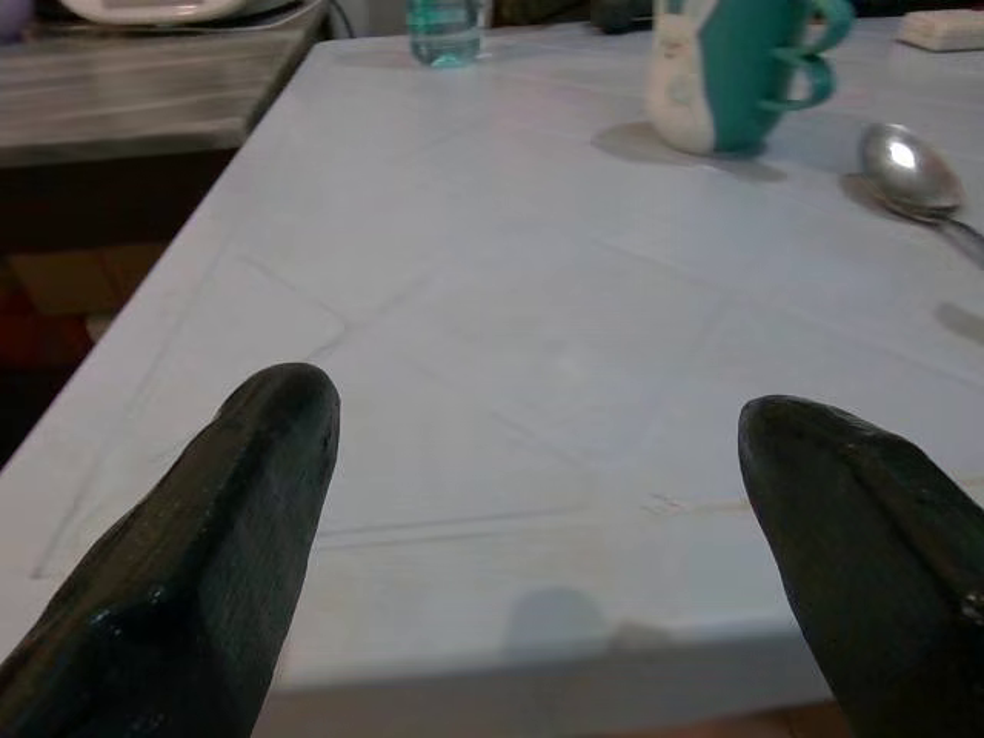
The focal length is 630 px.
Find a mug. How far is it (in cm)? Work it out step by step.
Position in the image: (729, 57)
Endpoints: (649, 76), (834, 76)
Size in the image = 834 - 649 = 185 px
Real size: about 9.4 cm
Distance from the camera = focal length * real size / size in the image = 630 * 9.4 / 185 = 32.0 cm
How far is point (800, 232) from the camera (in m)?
0.274
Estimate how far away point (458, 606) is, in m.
0.136
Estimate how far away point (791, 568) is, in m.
0.087
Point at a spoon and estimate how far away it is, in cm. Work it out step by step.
Position in the image: (907, 176)
Endpoints: (910, 218), (948, 166)
Size in the image = sqrt((948 - 910)^2 + (218 - 166)^2) = 64 px
Real size: about 2.9 cm
Distance from the camera = focal length * real size / size in the image = 630 * 2.9 / 64 = 28.5 cm
